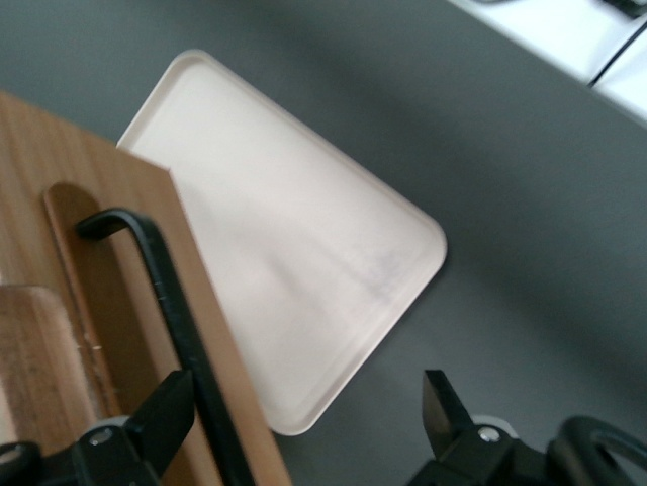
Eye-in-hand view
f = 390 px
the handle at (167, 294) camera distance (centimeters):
16.1
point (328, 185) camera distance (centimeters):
41.3
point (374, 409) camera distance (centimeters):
39.2
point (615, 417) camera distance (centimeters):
34.5
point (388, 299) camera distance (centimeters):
39.3
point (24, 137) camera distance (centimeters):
17.5
